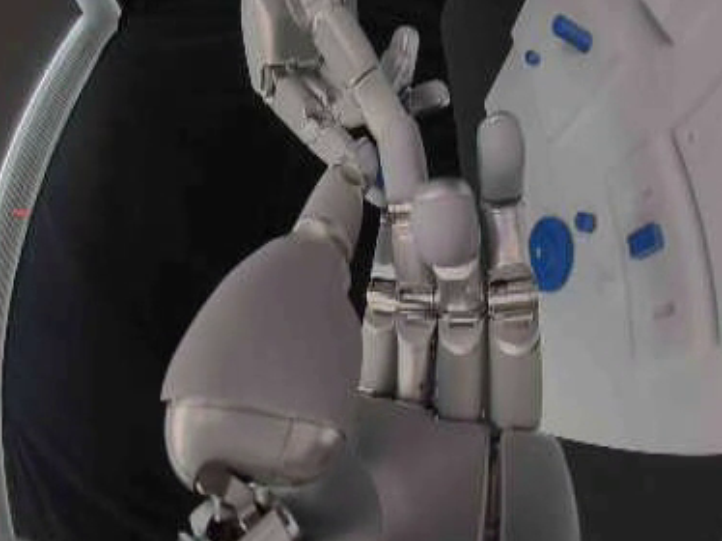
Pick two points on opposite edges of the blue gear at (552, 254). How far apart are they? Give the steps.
Real size ~ 5.6 cm
Edge pixels: (552, 217), (552, 292)
Apparent size = 292 - 217 = 75 px
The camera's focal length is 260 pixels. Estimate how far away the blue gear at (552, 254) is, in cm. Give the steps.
Distance from the camera = focal length * real size / apparent size = 260 * 5.6 / 75 = 19.4 cm
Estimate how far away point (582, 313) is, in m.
0.17
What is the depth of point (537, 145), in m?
0.24
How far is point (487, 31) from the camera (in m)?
0.35
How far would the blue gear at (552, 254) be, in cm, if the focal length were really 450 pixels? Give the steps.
Distance from the camera = focal length * real size / apparent size = 450 * 5.6 / 75 = 33.6 cm
